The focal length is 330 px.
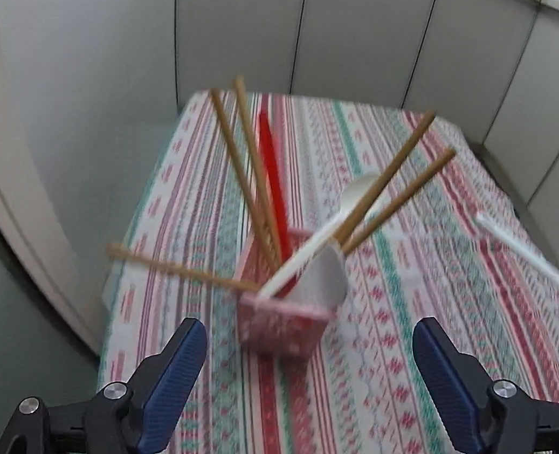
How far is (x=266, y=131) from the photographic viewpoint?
0.25 metres

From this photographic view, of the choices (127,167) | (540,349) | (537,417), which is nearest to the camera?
(537,417)

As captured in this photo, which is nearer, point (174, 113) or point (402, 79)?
point (402, 79)

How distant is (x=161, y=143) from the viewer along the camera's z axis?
3.348ft

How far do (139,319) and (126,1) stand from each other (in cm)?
68.2

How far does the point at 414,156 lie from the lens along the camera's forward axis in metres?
0.56

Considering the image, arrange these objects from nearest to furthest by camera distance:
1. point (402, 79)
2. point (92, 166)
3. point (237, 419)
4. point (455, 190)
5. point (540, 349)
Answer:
point (237, 419), point (540, 349), point (455, 190), point (92, 166), point (402, 79)

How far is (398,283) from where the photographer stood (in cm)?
36.3

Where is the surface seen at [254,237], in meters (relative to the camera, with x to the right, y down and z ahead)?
(-0.020, 0.008, 0.259)

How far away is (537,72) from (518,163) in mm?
350

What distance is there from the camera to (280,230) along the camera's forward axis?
0.855 feet

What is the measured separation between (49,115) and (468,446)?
23.66 inches

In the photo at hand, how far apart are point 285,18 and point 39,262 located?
0.95m

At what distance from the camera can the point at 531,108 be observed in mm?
855

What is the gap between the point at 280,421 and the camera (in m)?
0.25

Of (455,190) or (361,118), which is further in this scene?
(361,118)

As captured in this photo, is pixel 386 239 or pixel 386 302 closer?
pixel 386 302

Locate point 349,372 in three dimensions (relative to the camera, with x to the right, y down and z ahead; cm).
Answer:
(6.4, 13.8, 28.7)

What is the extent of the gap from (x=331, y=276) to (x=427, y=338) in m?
0.12

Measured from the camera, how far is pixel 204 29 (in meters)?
0.92

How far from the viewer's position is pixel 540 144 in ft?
2.69

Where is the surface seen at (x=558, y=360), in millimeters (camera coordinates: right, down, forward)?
(358, 175, 290)

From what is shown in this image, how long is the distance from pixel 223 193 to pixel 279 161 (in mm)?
113
